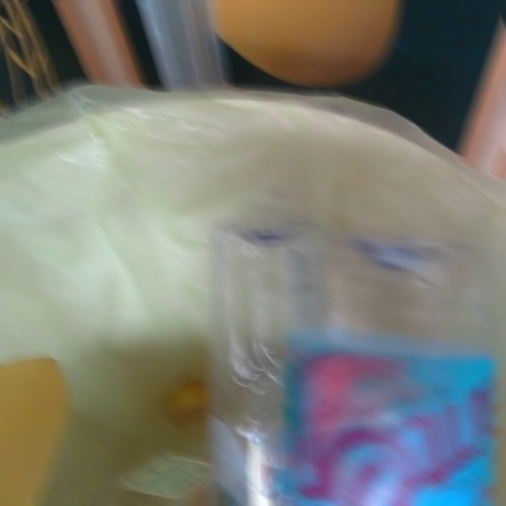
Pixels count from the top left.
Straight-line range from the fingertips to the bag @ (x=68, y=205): 15.4 centimetres.
